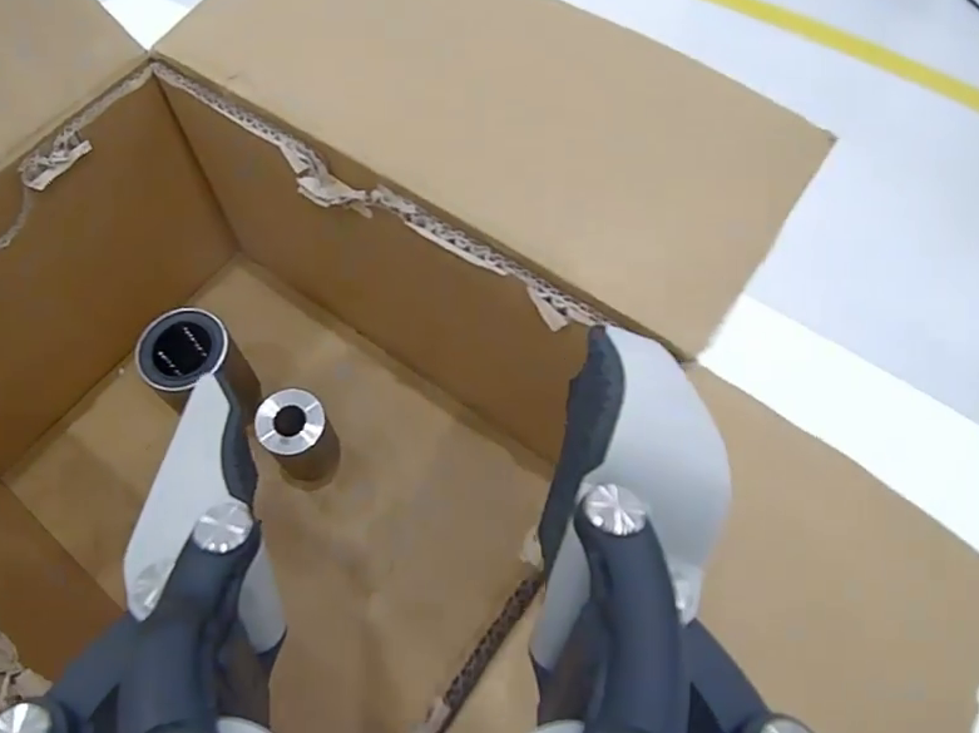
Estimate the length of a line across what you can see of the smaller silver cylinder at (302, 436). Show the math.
Physical size ≈ 3.5 cm
Endpoints: (270, 453), (330, 422)
Apparent size = sqrt((330 - 270)^2 + (453 - 422)^2) = 68 px
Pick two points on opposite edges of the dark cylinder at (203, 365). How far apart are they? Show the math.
Physical size ≈ 4.7 cm
Endpoints: (160, 394), (236, 344)
Apparent size = sqrt((236 - 160)^2 + (394 - 344)^2) = 91 px
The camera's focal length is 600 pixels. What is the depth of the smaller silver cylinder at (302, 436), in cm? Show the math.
Distance = focal length * physical size / apparent size = 600 * 3.5 / 68 = 30.9 cm
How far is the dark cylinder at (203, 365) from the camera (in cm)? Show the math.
Distance = focal length * physical size / apparent size = 600 * 4.7 / 91 = 31.0 cm
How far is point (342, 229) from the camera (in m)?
0.299
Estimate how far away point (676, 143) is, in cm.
23.6
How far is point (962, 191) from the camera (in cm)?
121.9
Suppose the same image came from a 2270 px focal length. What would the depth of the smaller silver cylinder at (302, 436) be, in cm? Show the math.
Distance = focal length * physical size / apparent size = 2270 * 3.5 / 68 = 116.8 cm
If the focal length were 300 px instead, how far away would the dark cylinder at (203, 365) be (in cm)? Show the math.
Distance = focal length * physical size / apparent size = 300 * 4.7 / 91 = 15.5 cm
